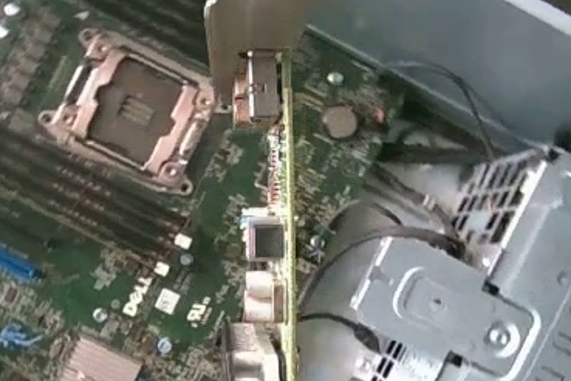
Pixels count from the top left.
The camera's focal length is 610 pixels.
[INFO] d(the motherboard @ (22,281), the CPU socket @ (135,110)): 12.4 cm.
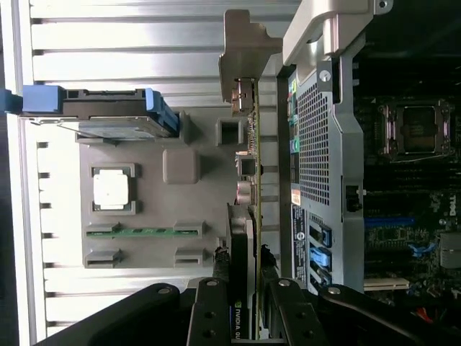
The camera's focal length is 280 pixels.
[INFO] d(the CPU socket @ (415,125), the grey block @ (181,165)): 31.1 cm.
